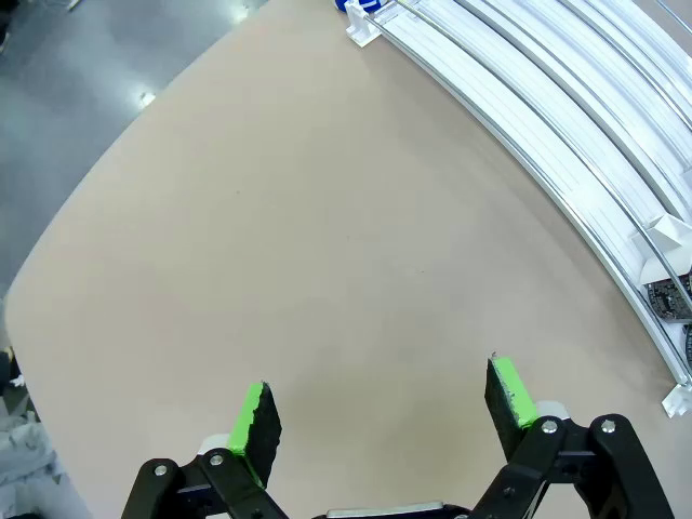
The 3D distance between the spot at (252, 105) and the spot at (163, 138) comes to 9 cm.
Measured from the camera, the spot at (14, 152) is 161 cm away.
From where the picture was taken, the spot at (252, 105) is about 29 cm away.
The spot at (201, 71) appears at a camera distance of 30 cm.
The distance from the camera to the spot at (475, 360) is 23 cm.
The image puts the spot at (661, 292) at a depth of 18 cm.
Taking depth into account, the spot at (475, 360) and the spot at (201, 71) are 32 cm apart.
The distance between the camera and the spot at (521, 214) comes out to 24 cm.
